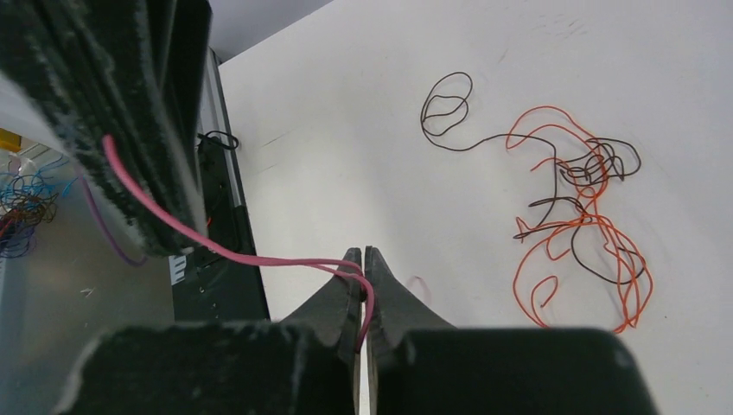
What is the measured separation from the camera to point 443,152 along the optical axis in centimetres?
44.2

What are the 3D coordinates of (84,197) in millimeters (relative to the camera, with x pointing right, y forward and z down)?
(-483, 636, -18)

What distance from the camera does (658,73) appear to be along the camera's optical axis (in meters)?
0.394

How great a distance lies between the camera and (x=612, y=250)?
351mm

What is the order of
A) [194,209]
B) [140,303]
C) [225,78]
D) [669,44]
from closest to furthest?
[194,209] < [669,44] < [140,303] < [225,78]

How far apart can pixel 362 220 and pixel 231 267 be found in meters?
0.187

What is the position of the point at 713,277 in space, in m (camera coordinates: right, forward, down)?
(0.304, 0.319, 0.060)

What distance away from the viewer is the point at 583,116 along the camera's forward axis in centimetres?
40.3

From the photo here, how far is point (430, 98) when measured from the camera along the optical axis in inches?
18.64

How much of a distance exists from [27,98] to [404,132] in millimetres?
426

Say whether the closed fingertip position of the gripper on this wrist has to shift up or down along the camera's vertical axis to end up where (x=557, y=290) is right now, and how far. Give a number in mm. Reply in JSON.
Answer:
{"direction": "down", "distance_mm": 62}

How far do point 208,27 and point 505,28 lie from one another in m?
0.459

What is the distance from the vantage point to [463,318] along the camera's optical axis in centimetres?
37.2

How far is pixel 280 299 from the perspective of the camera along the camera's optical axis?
0.447 m

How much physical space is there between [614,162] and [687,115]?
0.085 meters

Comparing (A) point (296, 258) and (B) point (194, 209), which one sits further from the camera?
(A) point (296, 258)

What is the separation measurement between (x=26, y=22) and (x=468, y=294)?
37.5cm

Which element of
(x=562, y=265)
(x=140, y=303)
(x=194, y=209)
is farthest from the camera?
(x=140, y=303)

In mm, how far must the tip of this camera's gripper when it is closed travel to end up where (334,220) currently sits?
314

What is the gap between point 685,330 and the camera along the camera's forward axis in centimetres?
31.2

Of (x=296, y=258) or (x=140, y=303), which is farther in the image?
(x=140, y=303)

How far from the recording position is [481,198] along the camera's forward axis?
40.8 centimetres

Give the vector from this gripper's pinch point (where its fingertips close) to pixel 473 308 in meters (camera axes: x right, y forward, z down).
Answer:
(0.110, 0.223, 0.083)

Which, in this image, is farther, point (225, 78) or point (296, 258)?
point (225, 78)

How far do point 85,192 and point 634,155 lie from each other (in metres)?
0.805

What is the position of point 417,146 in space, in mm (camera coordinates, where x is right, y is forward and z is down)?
(65, 456, -76)

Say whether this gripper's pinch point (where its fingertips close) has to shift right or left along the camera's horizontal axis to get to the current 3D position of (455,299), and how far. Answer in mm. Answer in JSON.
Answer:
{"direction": "right", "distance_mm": 95}
